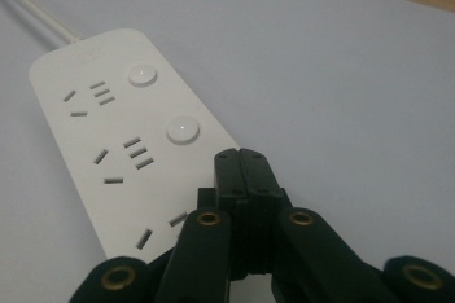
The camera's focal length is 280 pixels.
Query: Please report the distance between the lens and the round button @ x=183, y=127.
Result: Around 5.0in.
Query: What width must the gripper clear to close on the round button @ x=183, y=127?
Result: Around 0.5in.
